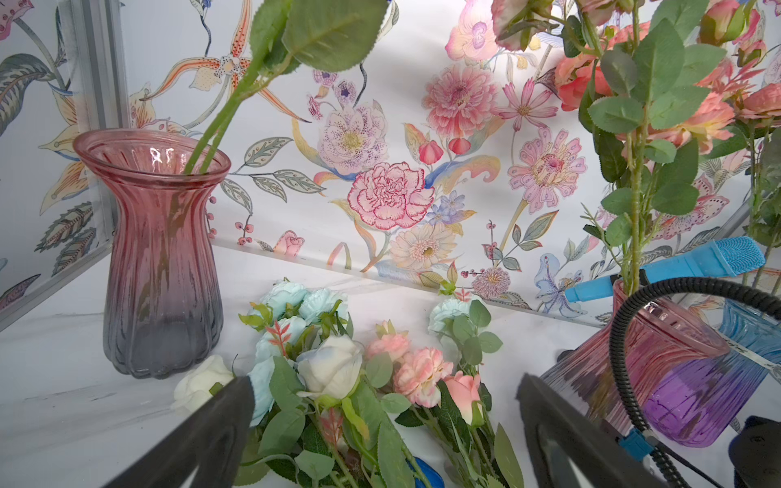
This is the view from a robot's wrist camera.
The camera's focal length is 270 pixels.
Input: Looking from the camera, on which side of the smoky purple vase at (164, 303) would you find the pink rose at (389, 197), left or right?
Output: right
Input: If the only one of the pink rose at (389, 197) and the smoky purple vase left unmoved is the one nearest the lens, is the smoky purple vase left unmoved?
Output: yes
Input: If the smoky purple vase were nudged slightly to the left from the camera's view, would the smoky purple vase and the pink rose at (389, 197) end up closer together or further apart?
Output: further apart
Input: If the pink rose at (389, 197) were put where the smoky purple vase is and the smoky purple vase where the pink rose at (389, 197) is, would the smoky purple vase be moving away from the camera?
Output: yes
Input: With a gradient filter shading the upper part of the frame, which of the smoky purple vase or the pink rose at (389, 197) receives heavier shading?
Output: the pink rose
